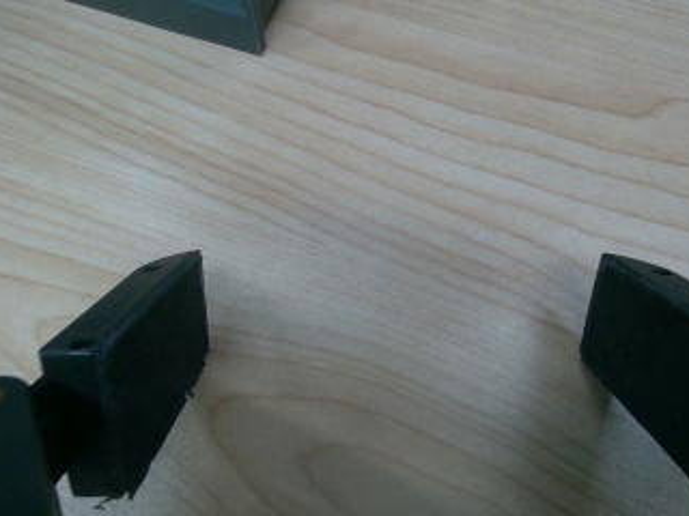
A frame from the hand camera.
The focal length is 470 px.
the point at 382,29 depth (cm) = 14.9
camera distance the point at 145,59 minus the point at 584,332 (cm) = 4.5
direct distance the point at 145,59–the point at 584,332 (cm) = 14.4
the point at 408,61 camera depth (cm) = 14.2
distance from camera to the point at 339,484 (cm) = 9.0
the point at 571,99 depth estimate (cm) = 13.4
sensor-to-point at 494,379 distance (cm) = 9.8
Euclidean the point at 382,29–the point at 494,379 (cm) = 11.3
